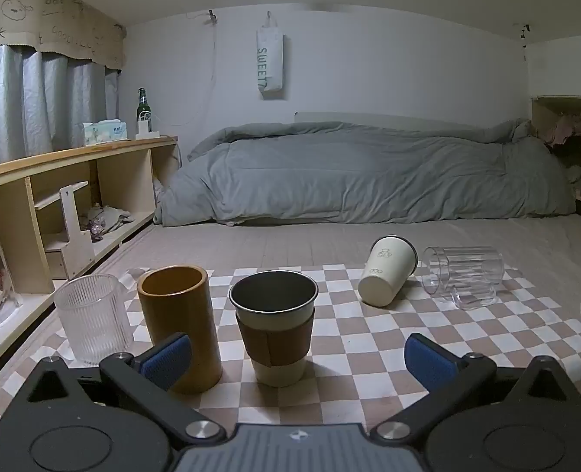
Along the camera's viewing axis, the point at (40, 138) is 81.7 centimetres out.
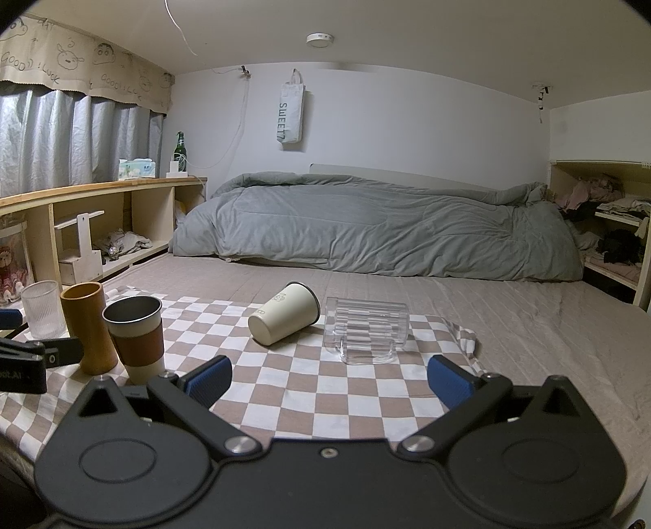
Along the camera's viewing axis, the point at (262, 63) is 126.7 centimetres out.
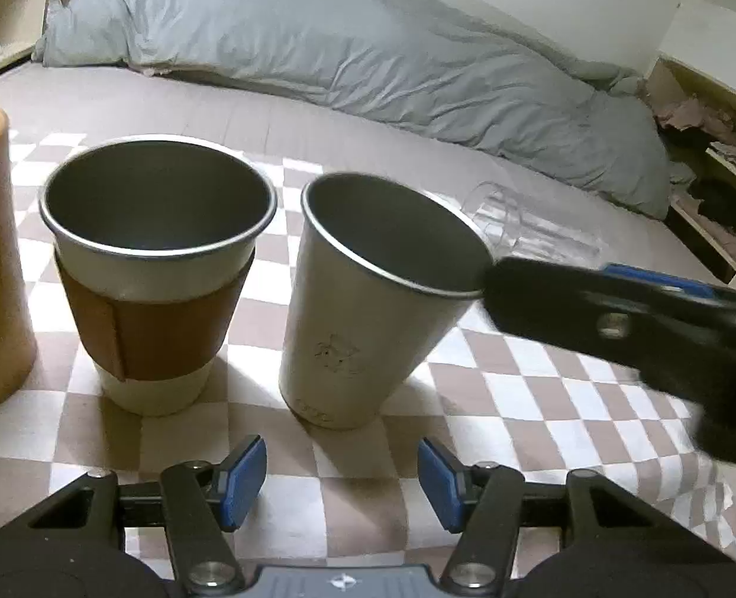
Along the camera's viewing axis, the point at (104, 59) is 70.6 centimetres out.
